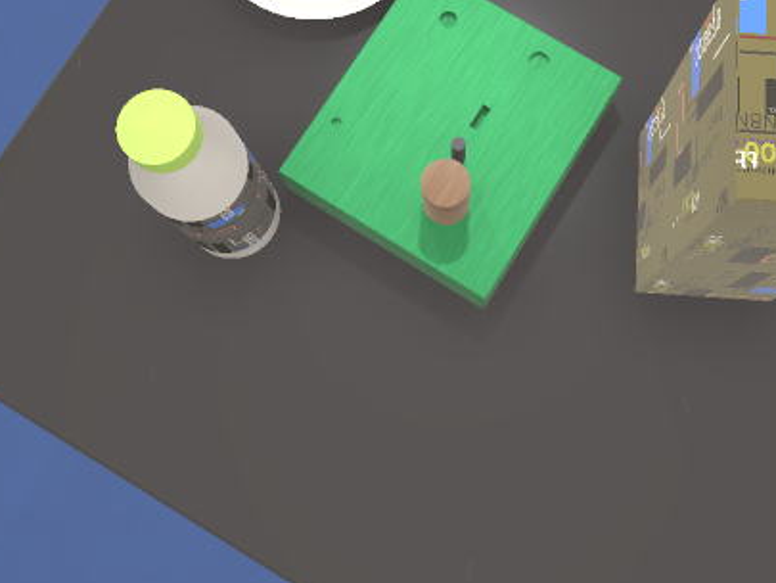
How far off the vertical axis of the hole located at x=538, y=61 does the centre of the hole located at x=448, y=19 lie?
5.0 cm.
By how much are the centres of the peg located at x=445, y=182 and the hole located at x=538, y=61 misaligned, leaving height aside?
8.5 cm.
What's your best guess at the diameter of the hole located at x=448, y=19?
0.9 cm.
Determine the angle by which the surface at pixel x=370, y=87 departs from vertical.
90°.
